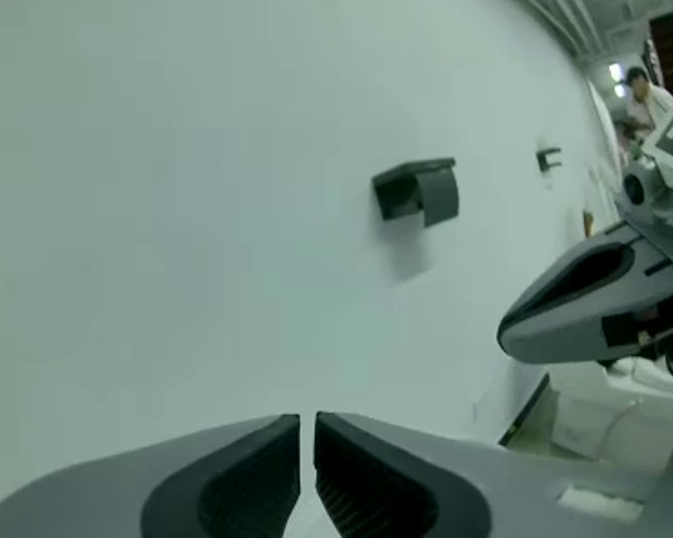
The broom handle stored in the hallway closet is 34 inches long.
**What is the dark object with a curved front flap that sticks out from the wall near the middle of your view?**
It looks like a toilet paper holder mounted on the wall.

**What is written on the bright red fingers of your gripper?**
The gripper fingers at the bottom of the view are black, not red, and no writing can be seen on them.

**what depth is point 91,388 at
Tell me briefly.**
It's 30.1 centimeters away.

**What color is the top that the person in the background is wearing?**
White

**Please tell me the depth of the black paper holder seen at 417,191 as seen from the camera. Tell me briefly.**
It's 50.9 centimeters away.

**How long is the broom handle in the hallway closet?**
34 inches

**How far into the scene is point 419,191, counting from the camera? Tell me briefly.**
About 50.6 centimeters.

